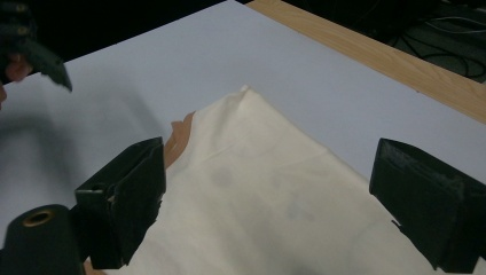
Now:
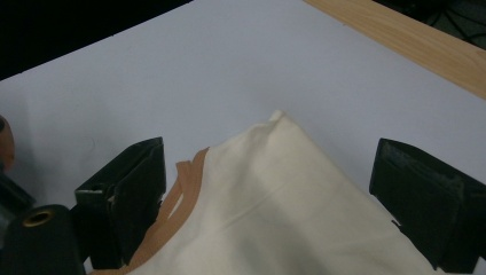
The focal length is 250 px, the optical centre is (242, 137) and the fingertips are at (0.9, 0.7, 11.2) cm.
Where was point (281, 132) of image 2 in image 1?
[248, 99]
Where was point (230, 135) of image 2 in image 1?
[210, 102]
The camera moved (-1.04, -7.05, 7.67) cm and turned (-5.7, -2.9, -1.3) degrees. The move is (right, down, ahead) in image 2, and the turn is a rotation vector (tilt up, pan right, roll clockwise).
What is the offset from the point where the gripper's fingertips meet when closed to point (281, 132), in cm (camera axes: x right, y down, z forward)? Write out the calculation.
Same point in image 1: (248, 99)
Lens distortion: small
With the camera's turn undone = (248, 99) rotated by (5.7, 2.9, 1.3) degrees = (262, 73)
Disparity in y = 73 - 132 = -59 px
Pixels from centre = 73 - 137 = -64 px
Depth = (focal length * move down - pixels from centre * move ahead) / disparity = (250 * (-7.05) - (-64) * 7.67) / (-59) = (-1762.5 - (-490.88)) / (-59) = -1271.62 / (-59) = 21.6 cm
Right of the camera = (x - centre x) * depth / focal length = (281 - 242) * 21.6 / 250 = 3.4 cm
Down from the camera = (y - centre y) * depth / focal length = (132 - 137) * 21.6 / 250 = -0.4 cm
From the fingertips = (right, down, depth) - fingertips = (3.4, -0.4, 21.6) - (0.9, 0.7, 11.2) = (2.5, -1.1, 10.4) cm
Between the fingers? no
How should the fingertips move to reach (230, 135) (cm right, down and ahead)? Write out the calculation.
Same point in image 1: (210, 102)
Lens distortion: small
With the camera's turn undone = (210, 102) rotated by (5.7, 2.9, 1.3) degrees = (223, 76)
Disparity in y = 76 - 135 = -59 px
Pixels from centre = 76 - 137 = -61 px
Depth = (focal length * move down - pixels from centre * move ahead) / disparity = (250 * (-7.05) - (-61) * 7.67) / (-59) = (-1762.5 - (-467.87)) / (-59) = -1294.63 / (-59) = 21.9 cm
Right of the camera = (x - centre x) * depth / focal length = (230 - 242) * 21.9 / 250 = -1.1 cm
Down from the camera = (y - centre y) * depth / focal length = (135 - 137) * 21.9 / 250 = -0.2 cm
From the fingertips = (right, down, depth) - fingertips = (-1.1, -0.2, 21.9) - (0.9, 0.7, 11.2) = (-2.0, -0.9, 10.7) cm
Between the fingers? no
